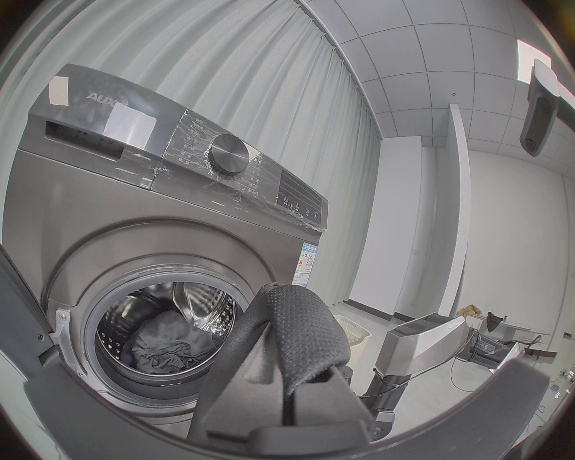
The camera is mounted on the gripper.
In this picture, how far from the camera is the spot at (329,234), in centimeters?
154.2 cm
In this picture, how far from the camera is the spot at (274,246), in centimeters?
31.5 cm
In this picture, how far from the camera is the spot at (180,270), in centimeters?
20.2 cm
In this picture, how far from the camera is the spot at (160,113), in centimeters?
14.4 cm
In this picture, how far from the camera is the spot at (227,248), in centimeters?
25.6 cm
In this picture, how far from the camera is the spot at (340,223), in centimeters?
166.4 cm
